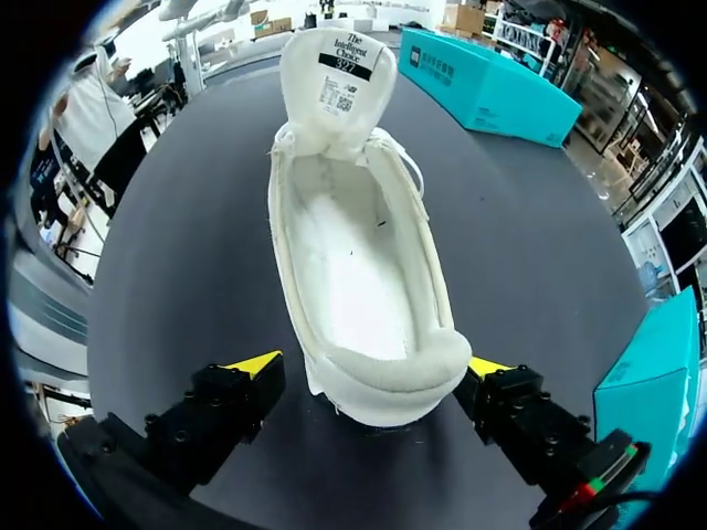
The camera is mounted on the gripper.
depth of point column 485, row 246
=> Approx. 21.4 centimetres
whether point column 255, row 97 is farther from the viewer than point column 266, row 327
Reply YES or NO.
=> YES
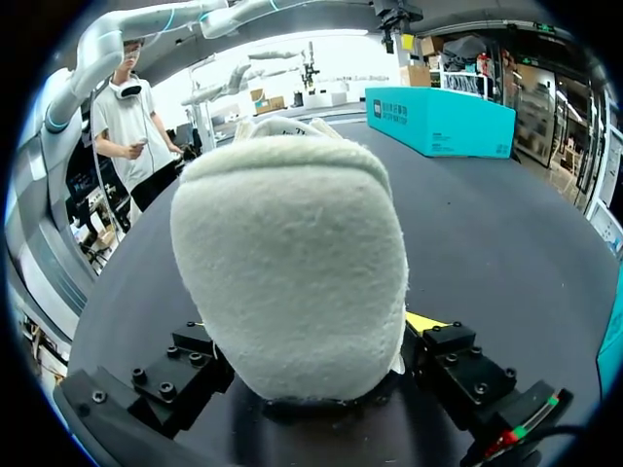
depth of point column 458, row 161
=> Approx. 31.7 centimetres
whether point column 446, row 173 is farther from the viewer than point column 282, row 317
Reply YES or NO.
=> YES
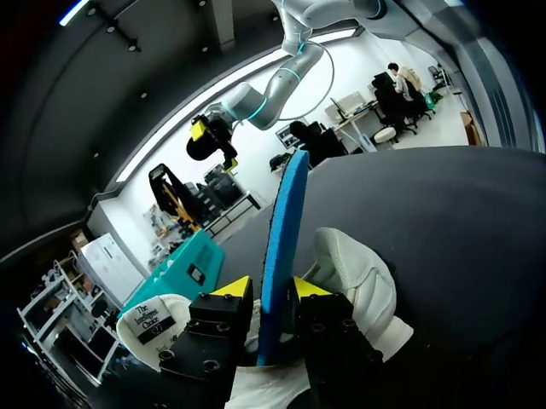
depth of point column 237, row 189
=> Approx. 271.8 centimetres
whether point column 206, row 249 is farther from the viewer than point column 205, row 100
Reply YES or NO.
=> NO
